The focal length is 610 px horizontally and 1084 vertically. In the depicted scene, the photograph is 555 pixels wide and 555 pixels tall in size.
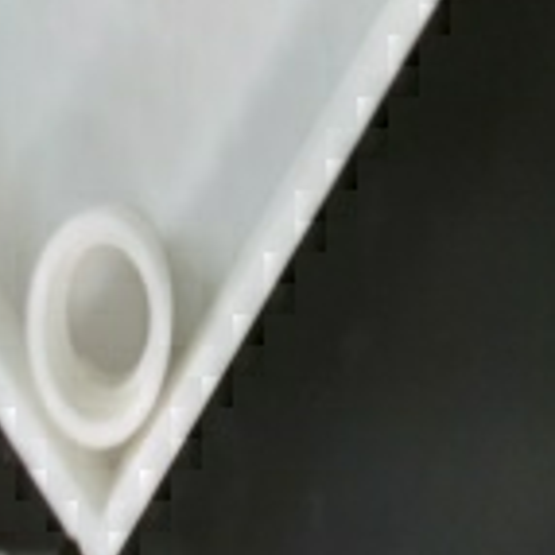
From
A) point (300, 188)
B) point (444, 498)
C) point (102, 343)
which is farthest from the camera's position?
point (444, 498)

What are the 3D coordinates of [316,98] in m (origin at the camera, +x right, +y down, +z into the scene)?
(0.011, -0.029, 0.177)

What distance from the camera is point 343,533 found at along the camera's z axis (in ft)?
0.624

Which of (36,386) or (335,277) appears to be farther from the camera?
(335,277)

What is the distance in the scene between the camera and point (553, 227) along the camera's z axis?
19.4 centimetres

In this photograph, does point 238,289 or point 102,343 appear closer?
point 238,289

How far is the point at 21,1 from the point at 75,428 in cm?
6.7

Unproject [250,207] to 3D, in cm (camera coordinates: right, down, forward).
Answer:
(-0.8, -1.1, 17.7)

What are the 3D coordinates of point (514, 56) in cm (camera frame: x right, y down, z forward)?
(7.4, -3.9, 18.8)

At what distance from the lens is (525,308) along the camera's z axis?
194 millimetres

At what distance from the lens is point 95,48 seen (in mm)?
171

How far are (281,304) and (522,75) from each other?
0.280ft

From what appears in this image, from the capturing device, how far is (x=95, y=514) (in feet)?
0.497

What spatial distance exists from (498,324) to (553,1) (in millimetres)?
59

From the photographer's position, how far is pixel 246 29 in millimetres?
175

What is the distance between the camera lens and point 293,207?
15.2cm

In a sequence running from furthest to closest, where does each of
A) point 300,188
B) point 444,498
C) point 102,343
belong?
1. point 444,498
2. point 102,343
3. point 300,188

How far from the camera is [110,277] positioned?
17.2 centimetres

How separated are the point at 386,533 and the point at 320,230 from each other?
58mm

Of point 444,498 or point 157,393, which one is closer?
point 157,393

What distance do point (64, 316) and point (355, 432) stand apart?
0.284ft

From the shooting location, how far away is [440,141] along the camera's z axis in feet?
0.614

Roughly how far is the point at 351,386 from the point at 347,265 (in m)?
0.021
